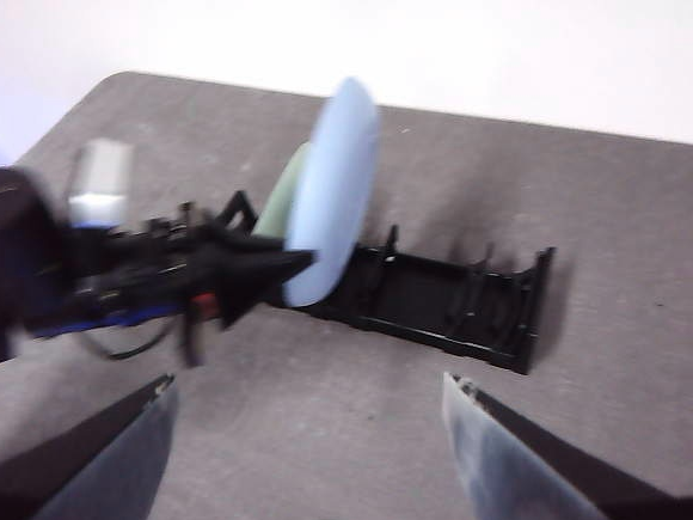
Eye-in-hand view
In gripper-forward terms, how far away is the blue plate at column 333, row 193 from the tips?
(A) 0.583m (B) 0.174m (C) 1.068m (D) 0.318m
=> D
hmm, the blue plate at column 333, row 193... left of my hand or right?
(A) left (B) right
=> B
